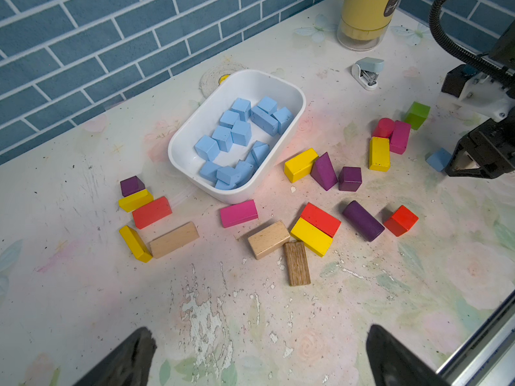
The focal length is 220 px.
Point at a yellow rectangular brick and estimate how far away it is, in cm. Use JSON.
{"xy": [299, 166], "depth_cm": 37.4}
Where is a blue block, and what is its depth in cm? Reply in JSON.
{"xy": [207, 149], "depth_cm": 39.5}
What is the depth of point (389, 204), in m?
0.37
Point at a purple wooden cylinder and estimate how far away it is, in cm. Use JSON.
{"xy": [360, 218], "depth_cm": 33.2}
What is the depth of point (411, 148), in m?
0.41
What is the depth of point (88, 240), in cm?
37.3
